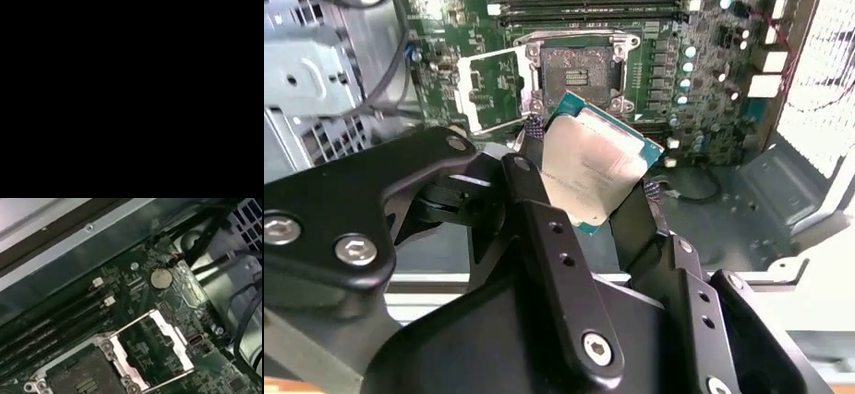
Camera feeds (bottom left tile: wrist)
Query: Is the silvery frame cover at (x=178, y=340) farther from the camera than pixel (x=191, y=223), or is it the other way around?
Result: pixel (x=191, y=223)
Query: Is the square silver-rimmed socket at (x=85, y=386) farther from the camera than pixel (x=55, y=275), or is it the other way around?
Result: the square silver-rimmed socket at (x=85, y=386)
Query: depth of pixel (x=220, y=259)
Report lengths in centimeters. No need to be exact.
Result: 38 cm
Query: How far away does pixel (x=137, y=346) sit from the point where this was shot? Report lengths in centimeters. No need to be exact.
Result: 35 cm
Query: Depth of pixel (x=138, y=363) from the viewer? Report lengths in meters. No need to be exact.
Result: 0.34 m
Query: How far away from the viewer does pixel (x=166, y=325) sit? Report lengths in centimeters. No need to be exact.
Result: 30 cm
